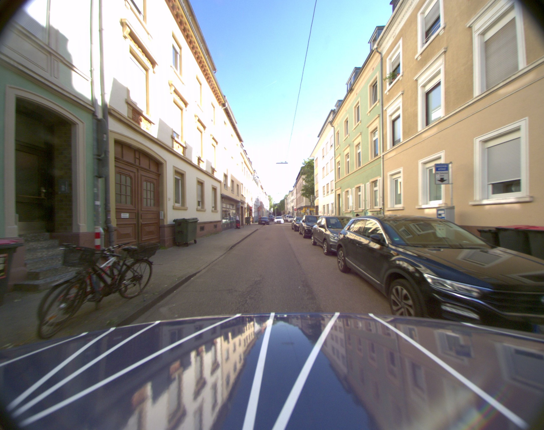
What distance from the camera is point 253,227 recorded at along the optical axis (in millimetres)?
25534

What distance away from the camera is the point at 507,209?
533 centimetres

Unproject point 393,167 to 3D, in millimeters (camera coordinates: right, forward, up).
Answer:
(6638, 10525, 2712)

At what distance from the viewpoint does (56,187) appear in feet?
15.7

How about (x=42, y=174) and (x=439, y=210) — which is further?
(x=439, y=210)

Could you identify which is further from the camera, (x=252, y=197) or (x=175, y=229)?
(x=252, y=197)

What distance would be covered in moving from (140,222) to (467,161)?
39.1 feet

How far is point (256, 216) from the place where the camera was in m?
47.7

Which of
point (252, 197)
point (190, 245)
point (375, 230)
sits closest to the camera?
point (375, 230)

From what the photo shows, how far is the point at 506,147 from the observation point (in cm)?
551

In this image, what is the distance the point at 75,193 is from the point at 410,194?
1252 centimetres

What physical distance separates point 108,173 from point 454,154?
11.6 metres

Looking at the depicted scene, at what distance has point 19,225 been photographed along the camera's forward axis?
4.21 meters

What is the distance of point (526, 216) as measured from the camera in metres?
4.92

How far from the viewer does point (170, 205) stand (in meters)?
9.15

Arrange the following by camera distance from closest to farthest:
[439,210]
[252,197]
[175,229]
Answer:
[439,210]
[175,229]
[252,197]

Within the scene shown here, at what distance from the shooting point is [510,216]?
528cm

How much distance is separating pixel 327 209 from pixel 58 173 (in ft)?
78.5

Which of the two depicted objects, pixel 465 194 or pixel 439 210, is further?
pixel 439 210

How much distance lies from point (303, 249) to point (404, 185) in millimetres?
6035

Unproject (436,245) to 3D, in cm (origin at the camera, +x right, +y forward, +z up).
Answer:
(330, 385, -58)

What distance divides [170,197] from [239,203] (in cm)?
1461

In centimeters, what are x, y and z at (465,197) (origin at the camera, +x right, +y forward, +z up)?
(658, 653, 66)
